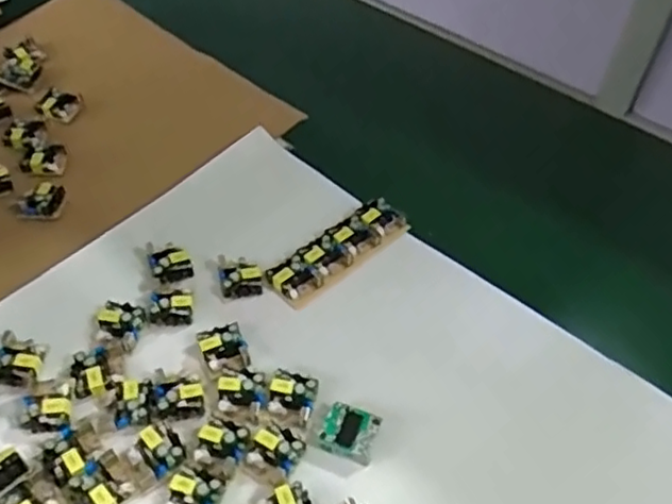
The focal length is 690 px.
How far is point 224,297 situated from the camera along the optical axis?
1.845ft

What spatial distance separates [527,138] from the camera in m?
0.748

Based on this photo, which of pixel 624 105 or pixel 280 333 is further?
pixel 624 105

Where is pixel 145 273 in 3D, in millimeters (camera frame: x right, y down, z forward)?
(-158, 18, 574)

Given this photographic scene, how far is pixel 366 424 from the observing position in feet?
1.586

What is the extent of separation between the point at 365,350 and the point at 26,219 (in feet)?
1.093

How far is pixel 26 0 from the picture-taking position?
87.1cm

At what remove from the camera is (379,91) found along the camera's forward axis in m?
0.759

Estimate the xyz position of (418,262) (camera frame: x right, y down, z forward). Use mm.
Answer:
(71, 9, 598)

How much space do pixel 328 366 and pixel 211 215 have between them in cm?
17.6

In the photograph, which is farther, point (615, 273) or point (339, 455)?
point (615, 273)

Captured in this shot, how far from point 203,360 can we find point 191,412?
4.8cm

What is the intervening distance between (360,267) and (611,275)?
0.357 meters

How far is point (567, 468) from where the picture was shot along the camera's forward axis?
1.623ft

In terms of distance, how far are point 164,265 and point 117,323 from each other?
6.5cm

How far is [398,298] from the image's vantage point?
57.5cm

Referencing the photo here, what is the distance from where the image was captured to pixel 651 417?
507mm

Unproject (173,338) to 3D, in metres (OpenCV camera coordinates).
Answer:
(-0.126, 0.067, 0.539)

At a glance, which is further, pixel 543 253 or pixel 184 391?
pixel 543 253

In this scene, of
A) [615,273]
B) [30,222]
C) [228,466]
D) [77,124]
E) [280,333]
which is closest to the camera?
[228,466]

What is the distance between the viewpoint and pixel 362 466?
1.580ft

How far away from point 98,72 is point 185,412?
0.507 metres

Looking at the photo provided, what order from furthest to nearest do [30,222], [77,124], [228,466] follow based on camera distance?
[77,124]
[30,222]
[228,466]
